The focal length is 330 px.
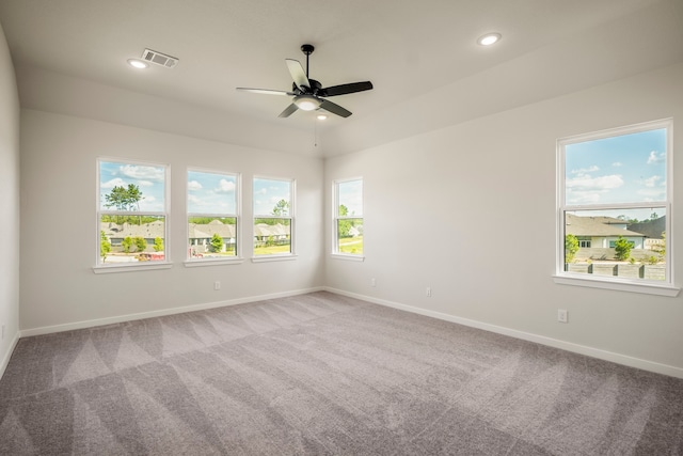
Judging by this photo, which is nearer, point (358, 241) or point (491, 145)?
point (491, 145)

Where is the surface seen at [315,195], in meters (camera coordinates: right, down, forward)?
(-0.53, -0.64, 6.55)

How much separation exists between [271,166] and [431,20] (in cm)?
383

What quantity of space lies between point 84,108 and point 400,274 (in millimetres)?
4820

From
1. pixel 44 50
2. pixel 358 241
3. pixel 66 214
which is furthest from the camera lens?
pixel 358 241

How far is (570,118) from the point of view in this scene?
136 inches

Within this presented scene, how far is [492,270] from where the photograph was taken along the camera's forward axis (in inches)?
161

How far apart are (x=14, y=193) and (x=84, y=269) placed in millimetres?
1174

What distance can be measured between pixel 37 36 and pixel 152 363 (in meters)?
3.13

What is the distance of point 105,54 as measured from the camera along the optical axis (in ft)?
10.5

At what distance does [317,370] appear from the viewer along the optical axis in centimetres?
300

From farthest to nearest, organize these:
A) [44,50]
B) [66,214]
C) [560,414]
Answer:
[66,214]
[44,50]
[560,414]

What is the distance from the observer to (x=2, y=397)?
2477 millimetres

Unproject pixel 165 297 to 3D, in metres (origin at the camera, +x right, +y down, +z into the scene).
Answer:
(-2.58, 1.02, 4.78)

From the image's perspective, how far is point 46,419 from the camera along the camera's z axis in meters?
2.22

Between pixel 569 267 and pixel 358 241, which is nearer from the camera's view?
pixel 569 267

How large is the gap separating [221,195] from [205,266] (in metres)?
1.18

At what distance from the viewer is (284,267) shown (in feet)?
19.9

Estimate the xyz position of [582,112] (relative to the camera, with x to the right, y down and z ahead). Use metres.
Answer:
(2.50, -1.20, 3.38)

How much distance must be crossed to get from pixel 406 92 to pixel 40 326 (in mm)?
5291

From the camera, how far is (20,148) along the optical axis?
3807 millimetres

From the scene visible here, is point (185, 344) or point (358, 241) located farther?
point (358, 241)

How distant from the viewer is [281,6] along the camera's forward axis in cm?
252
